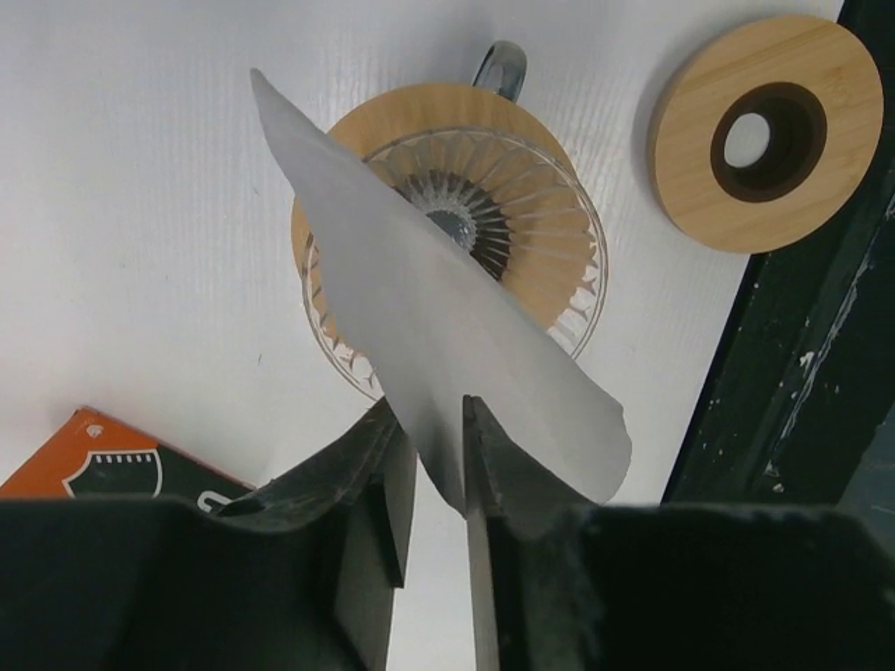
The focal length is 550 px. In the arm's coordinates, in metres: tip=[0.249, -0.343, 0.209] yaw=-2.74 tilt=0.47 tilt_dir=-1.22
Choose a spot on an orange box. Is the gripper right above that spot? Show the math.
Orange box: at (94, 455)
Where the gripper would land: (436, 400)
Gap right in the image ~ -0.221 m
Gap up in the image ~ -0.131 m
Image right, in the arm's axes = (cos(yaw), sin(yaw)) = (cos(-2.74), sin(-2.74)) = (-0.920, -0.391)
Image up, in the arm's axes = (-sin(yaw), cos(yaw)) = (0.391, -0.920)
Move = gap right * image right + gap up * image up = -0.221 * (-0.920, -0.391) + (-0.131) * (0.391, -0.920) = (0.152, 0.207) m
New position = tip + move = (0.249, -0.343) + (0.152, 0.207) = (0.401, -0.136) m
Distance to move = sqrt(0.152**2 + 0.207**2) = 0.257 m
Lined up (within 0.02 m)? 0.257 >= 0.02, so no
